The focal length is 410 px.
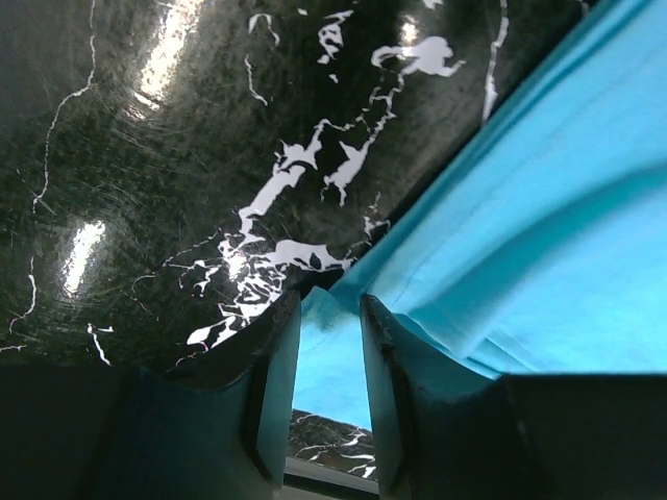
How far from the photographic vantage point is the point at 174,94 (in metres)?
0.112

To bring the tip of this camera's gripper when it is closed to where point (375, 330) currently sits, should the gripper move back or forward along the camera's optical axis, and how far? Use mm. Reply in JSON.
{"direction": "back", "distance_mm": 32}

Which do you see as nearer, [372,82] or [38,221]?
[372,82]

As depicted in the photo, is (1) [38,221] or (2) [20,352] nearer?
(1) [38,221]

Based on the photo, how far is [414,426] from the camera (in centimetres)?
7.4

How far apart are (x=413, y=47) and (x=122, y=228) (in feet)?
0.367

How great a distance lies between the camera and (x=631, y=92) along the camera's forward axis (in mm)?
107

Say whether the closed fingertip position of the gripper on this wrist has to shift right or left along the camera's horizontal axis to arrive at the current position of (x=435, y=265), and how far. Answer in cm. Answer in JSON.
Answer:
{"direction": "right", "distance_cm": 3.8}

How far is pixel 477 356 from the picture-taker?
0.598 ft

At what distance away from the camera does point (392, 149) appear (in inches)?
4.90

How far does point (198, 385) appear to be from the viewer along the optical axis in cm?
6.8

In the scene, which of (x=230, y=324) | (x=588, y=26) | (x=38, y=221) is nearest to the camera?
(x=588, y=26)

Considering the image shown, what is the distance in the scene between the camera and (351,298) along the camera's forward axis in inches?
6.23

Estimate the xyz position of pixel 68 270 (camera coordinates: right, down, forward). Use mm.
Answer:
(-103, 6, 155)

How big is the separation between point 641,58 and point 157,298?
0.176 meters

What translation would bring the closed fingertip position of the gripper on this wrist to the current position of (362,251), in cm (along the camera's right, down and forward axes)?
(1.2, -2.0, 0.2)

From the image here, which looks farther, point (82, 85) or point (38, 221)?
point (38, 221)

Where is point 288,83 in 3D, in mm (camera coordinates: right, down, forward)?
(-13, -47, 111)

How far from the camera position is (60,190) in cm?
13.2

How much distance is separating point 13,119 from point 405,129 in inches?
4.51

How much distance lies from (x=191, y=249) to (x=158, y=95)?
5.6 cm

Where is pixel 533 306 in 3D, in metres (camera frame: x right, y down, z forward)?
(0.081, 0.022, 0.166)

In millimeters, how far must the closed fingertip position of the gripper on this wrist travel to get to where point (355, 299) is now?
13

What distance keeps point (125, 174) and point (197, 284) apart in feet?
0.168

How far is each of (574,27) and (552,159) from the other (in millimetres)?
35

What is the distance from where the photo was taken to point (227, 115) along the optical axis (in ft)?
0.383

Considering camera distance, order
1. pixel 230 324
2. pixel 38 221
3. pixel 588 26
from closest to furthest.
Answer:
1. pixel 588 26
2. pixel 38 221
3. pixel 230 324
